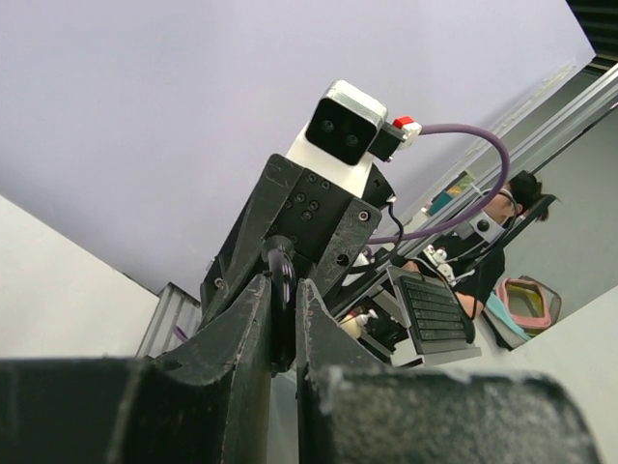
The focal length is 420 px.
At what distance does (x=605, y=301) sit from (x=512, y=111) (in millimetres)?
2026

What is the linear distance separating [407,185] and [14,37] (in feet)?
2.48

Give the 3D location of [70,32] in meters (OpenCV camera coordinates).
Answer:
(-0.392, -0.328, 0.677)

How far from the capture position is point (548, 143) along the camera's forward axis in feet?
2.44

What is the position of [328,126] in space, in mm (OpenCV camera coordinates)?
(12, -67, 265)

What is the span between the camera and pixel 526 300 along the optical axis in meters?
2.68

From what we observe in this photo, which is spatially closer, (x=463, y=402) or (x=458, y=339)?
(x=463, y=402)

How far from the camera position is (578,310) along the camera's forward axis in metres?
2.41

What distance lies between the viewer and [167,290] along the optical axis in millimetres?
889

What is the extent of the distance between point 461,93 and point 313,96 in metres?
0.28

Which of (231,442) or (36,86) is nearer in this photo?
(231,442)

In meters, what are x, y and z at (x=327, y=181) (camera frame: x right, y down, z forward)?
(0.012, -0.032, 0.267)

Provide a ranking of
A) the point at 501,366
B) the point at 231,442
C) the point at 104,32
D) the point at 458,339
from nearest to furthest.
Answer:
1. the point at 231,442
2. the point at 104,32
3. the point at 458,339
4. the point at 501,366

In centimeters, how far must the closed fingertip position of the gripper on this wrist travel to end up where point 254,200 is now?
11.0

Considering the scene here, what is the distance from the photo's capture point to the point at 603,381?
2.07 metres

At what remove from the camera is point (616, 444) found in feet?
6.14

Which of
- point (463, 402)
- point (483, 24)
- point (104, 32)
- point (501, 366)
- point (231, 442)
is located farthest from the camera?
point (501, 366)

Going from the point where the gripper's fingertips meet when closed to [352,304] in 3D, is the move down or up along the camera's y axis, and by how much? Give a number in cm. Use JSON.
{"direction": "down", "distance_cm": 13.3}

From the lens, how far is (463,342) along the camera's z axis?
3.171ft

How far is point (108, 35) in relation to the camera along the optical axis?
26.92 inches

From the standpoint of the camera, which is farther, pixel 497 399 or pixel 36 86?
pixel 36 86

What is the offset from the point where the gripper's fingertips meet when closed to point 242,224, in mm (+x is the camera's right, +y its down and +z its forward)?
(-30, -23, 94)

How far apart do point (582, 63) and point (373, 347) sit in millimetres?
1115

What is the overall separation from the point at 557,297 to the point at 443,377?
2.96m

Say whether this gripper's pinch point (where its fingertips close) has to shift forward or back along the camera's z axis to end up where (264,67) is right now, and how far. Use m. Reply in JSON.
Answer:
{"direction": "forward", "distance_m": 0.583}

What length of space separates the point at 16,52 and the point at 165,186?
12.71 inches

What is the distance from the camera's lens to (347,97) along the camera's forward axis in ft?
0.83
